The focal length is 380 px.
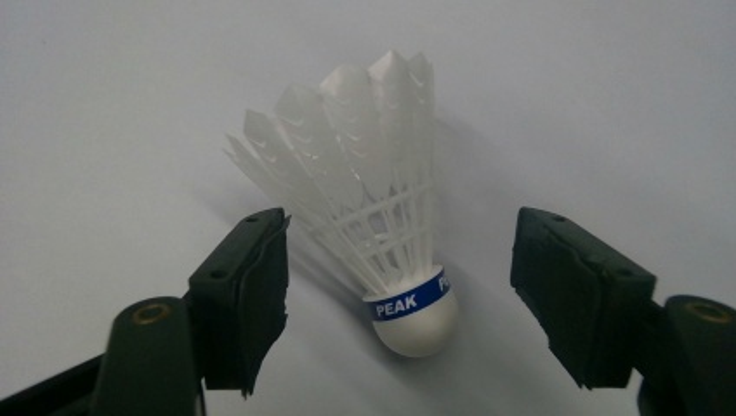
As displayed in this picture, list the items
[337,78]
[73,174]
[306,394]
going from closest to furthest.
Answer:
[337,78], [306,394], [73,174]

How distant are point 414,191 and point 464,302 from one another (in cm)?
5.1

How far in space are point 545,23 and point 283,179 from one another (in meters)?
0.133

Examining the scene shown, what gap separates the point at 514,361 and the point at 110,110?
0.176m

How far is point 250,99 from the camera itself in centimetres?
14.9

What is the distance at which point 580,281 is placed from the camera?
0.071 m

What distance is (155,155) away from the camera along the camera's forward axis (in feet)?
0.468

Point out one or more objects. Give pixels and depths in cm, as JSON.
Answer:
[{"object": "shuttlecock", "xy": [382, 215], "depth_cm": 9.7}]

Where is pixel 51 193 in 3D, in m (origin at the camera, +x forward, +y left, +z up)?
(0.139, 0.118, 0.005)

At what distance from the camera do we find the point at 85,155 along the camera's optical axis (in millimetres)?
143

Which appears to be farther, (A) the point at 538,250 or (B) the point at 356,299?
(B) the point at 356,299

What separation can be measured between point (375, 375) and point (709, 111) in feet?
0.524

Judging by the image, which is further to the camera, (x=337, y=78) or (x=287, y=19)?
(x=287, y=19)

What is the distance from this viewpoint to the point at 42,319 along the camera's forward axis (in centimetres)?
12.7

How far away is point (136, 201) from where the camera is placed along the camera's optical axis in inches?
5.43

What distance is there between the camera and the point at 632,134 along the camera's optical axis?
0.142 metres

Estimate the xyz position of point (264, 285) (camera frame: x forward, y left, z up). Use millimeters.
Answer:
(77, 21, -16)

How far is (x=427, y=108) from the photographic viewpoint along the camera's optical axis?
95mm
